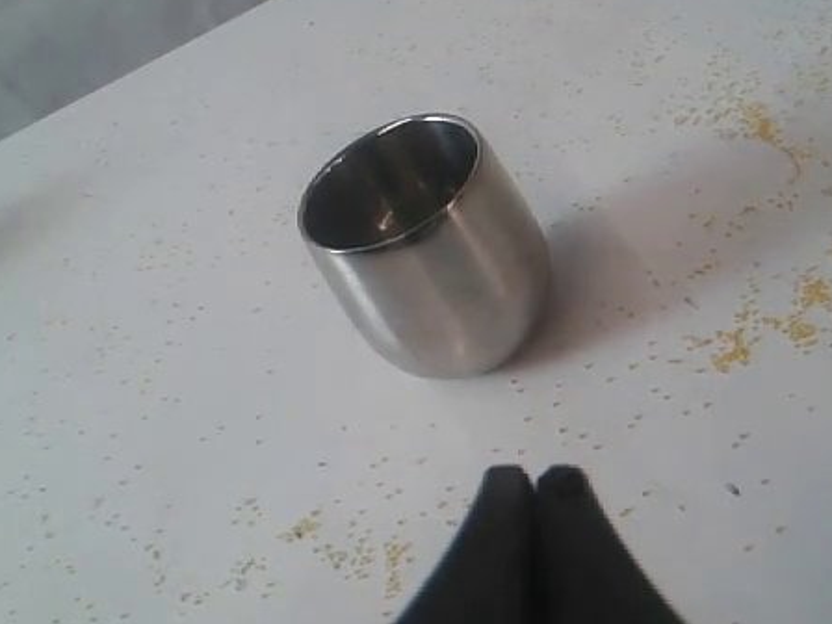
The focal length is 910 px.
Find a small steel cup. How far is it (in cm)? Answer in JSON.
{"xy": [418, 227], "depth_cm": 27.6}
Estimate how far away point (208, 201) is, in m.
0.50
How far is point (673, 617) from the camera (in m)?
0.08
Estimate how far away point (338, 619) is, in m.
0.28
